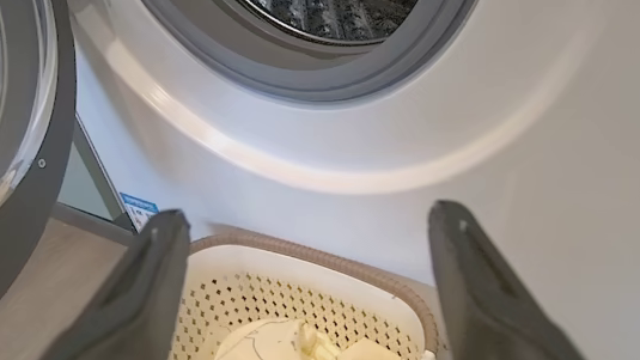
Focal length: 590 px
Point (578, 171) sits 358mm from the camera.
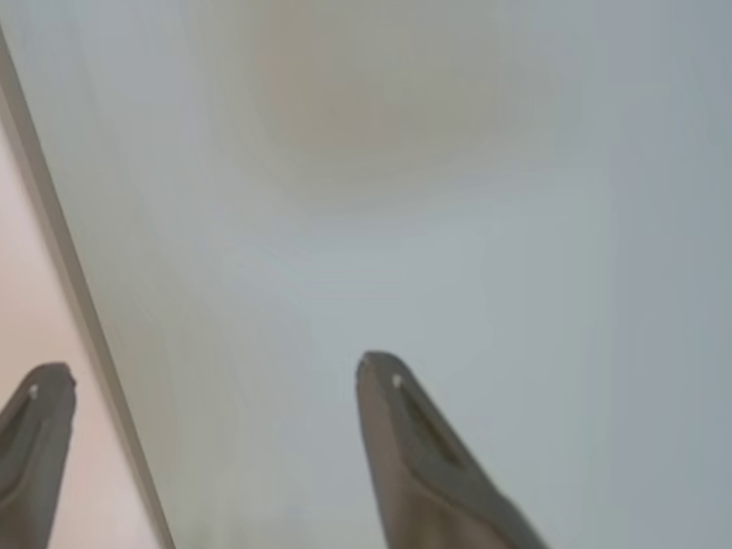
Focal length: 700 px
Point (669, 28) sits 279mm from the camera.
